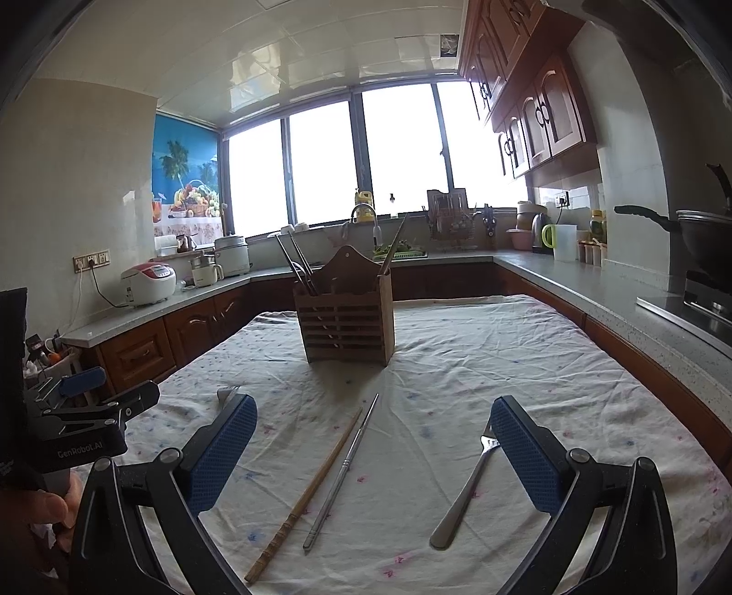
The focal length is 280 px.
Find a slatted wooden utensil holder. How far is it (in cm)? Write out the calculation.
Pixel: (348, 321)
Endpoints: (342, 360), (347, 245)
Span in the image = sqrt((347 - 342)**2 + (360 - 245)**2) = 115 px
Actual span ~ 19.3 cm
Distance = focal length * actual span / span in the image = 280 * 19.3 / 115 = 47.0 cm
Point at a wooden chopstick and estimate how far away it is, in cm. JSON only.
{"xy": [307, 494], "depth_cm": 19.7}
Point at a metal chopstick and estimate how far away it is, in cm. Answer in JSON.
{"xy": [343, 472], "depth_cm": 22.3}
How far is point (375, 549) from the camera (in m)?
0.143
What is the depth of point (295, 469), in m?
0.229
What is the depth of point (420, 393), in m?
0.342
